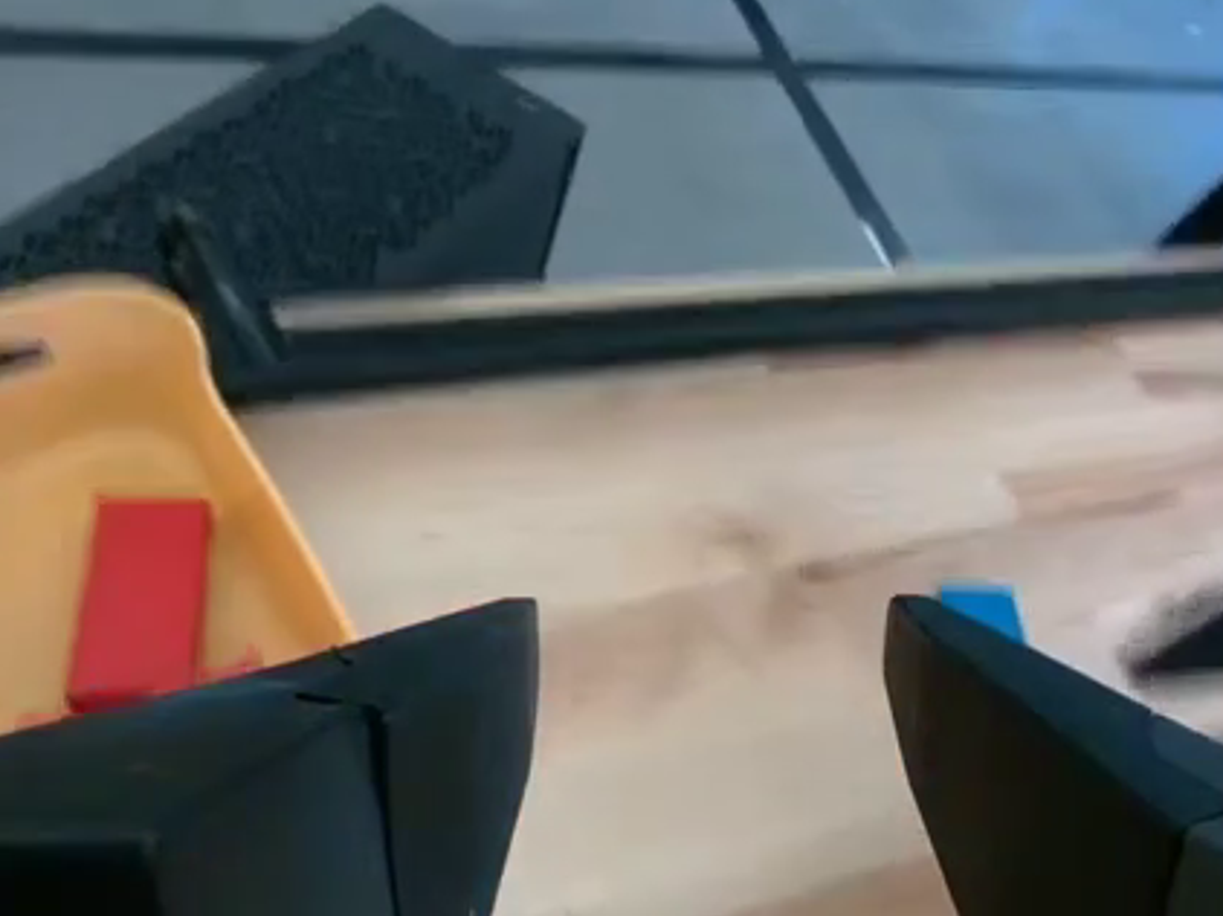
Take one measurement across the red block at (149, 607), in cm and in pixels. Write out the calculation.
Real span ≈ 3.1 cm
Opposite edges: (82, 598), (200, 615)
Span in pixels = √((200 − 82)² + (615 − 598)²) = 119 px
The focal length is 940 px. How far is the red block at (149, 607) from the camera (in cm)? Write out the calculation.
Distance = focal length × real span ÷ span in pixels = 940 × 3.1 ÷ 119 = 24.5 cm
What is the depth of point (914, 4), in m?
2.54
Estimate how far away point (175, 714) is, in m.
0.06
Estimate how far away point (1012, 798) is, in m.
0.08
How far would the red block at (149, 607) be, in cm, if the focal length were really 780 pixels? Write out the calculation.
Distance = focal length × real span ÷ span in pixels = 780 × 3.1 ÷ 119 = 20.3 cm
